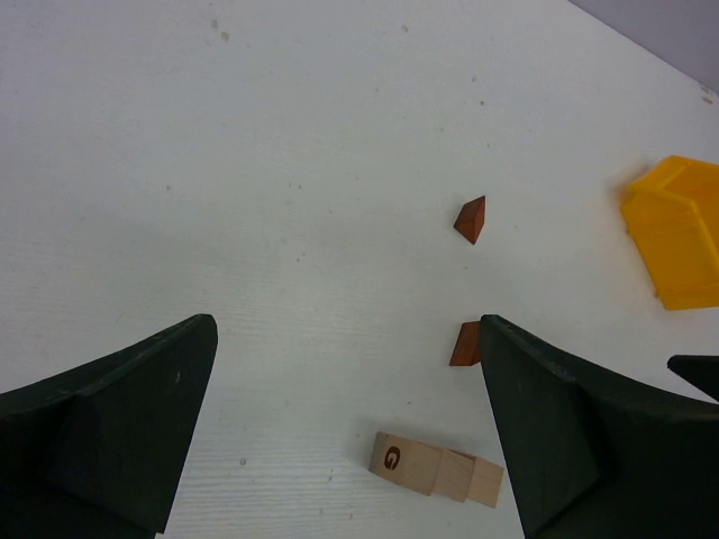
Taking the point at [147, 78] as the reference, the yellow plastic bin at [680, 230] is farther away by 20.0 centimeters.
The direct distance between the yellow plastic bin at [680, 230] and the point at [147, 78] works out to 57.2 centimeters.
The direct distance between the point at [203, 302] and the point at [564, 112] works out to 48.6 centimeters.
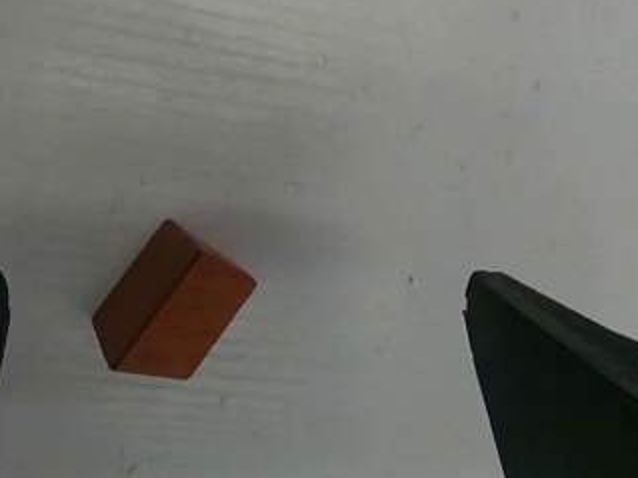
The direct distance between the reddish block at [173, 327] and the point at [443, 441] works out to 9.4 centimeters.
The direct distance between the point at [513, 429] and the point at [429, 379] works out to 8.6 centimeters.
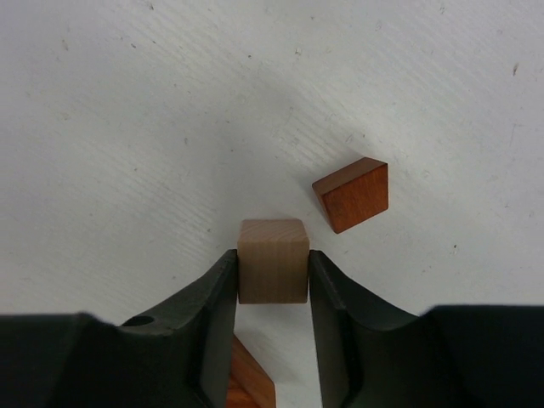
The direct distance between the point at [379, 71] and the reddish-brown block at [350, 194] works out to 5.9 centimeters.
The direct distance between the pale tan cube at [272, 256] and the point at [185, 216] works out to 5.3 centimeters.
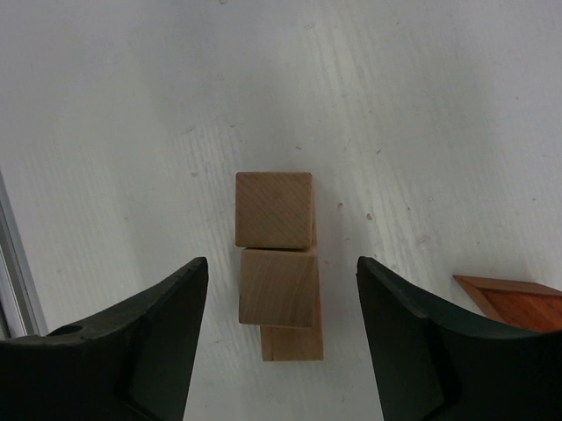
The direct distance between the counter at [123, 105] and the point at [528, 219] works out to 21.5 centimeters.
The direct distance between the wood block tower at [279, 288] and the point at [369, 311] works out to 3.6 centimeters.
